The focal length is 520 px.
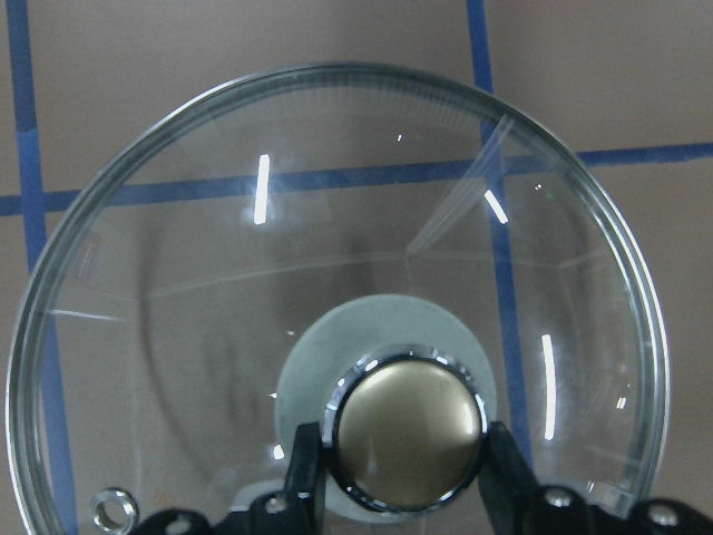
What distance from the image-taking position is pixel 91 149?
0.26 m

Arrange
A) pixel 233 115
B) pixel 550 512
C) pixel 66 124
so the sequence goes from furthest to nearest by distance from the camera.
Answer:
pixel 66 124 > pixel 233 115 > pixel 550 512

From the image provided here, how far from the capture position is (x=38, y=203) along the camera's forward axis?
0.831 feet

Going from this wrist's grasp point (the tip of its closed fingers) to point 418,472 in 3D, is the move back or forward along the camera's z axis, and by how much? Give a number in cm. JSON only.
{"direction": "back", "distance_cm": 2.5}

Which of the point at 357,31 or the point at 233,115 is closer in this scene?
the point at 233,115

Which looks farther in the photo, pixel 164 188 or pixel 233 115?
pixel 164 188

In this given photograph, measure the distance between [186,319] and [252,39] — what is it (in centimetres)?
14.7

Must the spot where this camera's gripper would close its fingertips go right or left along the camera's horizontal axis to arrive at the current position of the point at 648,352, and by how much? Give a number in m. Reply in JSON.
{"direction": "right", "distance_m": 0.090}

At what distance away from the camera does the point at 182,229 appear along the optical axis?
21.1cm

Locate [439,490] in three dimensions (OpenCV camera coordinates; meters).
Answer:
(0.020, 0.059, 0.135)

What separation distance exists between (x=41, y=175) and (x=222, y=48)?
110mm

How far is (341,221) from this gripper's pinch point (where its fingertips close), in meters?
0.11

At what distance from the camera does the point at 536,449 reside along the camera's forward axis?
0.28 m

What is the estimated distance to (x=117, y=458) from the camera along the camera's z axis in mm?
255

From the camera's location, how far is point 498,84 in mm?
284

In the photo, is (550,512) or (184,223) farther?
(184,223)

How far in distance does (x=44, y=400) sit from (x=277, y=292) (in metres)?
0.12

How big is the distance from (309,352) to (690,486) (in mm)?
267

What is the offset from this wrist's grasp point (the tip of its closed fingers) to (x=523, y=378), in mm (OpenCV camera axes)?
(76, 2, 119)

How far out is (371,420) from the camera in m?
0.14

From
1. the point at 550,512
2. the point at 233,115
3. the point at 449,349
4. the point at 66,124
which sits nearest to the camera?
the point at 550,512

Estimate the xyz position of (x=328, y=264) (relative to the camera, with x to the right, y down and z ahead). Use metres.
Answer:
(-0.017, -0.001, 0.267)

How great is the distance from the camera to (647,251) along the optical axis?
29.6 centimetres

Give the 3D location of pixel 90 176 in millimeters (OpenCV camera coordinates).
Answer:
(-135, -45, 256)

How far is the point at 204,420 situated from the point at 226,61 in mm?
183

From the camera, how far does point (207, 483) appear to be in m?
0.26

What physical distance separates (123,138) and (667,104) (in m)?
0.30
